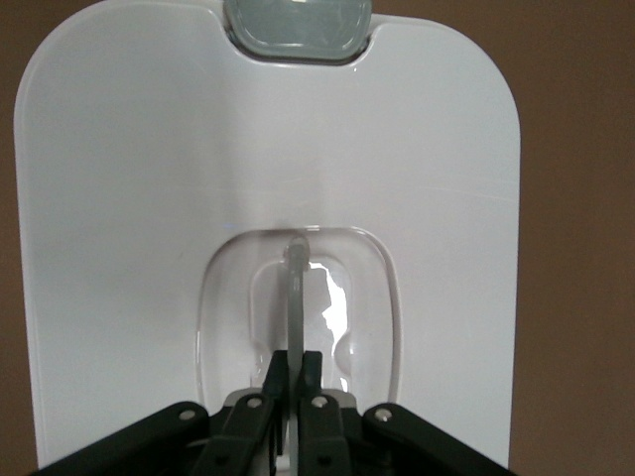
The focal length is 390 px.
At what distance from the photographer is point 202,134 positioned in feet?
0.582

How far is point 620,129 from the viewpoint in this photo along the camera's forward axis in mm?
415

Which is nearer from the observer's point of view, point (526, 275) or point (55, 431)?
point (55, 431)

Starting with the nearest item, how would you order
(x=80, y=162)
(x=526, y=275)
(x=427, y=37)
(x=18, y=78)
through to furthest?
(x=80, y=162) < (x=427, y=37) < (x=18, y=78) < (x=526, y=275)

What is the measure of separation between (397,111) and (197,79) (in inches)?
3.83

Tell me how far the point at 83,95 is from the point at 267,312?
12.6 centimetres

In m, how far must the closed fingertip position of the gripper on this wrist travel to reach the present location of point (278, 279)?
0.050

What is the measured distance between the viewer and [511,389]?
21.0 centimetres

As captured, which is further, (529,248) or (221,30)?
(529,248)

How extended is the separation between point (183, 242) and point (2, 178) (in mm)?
224

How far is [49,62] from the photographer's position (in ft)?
0.534

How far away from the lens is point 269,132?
0.598 ft

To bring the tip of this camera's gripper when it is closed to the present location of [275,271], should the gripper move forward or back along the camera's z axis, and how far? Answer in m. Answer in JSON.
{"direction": "forward", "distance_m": 0.020}

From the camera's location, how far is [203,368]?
0.182 meters

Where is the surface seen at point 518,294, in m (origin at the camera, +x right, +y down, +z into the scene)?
(0.202, 0.053, 0.391)

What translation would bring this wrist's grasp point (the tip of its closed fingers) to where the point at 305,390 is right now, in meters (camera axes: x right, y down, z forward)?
(0.005, -0.012, -0.034)

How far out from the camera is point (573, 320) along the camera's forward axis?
406 mm

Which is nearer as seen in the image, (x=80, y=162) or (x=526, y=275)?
(x=80, y=162)

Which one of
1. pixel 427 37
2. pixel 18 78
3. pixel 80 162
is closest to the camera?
pixel 80 162

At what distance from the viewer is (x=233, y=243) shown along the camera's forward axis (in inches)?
7.13

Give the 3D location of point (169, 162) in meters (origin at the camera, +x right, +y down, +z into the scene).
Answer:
(-0.069, -0.036, 0.174)

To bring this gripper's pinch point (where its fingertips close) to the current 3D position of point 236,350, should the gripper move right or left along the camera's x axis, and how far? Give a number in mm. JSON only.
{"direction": "left", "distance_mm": 30}

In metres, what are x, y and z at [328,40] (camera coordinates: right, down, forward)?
(0.004, -0.096, 0.182)

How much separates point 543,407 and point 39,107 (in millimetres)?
482

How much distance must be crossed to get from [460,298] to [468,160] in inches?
2.85

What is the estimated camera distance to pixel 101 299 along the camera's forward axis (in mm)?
169

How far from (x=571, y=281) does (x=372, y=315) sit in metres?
0.317
